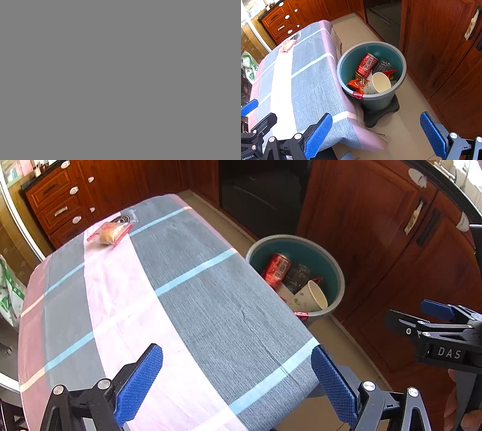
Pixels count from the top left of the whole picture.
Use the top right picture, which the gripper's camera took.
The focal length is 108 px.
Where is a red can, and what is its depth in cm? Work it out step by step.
Pixel: (366, 65)
Edge pixels: (360, 75), (373, 55)
Apparent span = √((373 - 360)² + (75 - 55)²) = 24 px
Physical span ≈ 9.4 cm
Depth = focal length × physical span / apparent span = 108 × 9.4 / 24 = 42.3 cm
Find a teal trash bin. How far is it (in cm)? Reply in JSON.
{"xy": [346, 62], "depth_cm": 39.4}
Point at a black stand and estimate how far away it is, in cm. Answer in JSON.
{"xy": [377, 114], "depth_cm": 57.1}
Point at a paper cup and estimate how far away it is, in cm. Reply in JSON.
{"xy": [380, 82], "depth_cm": 33.8}
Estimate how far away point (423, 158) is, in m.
0.515
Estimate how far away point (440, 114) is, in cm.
52.6
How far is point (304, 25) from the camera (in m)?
1.062
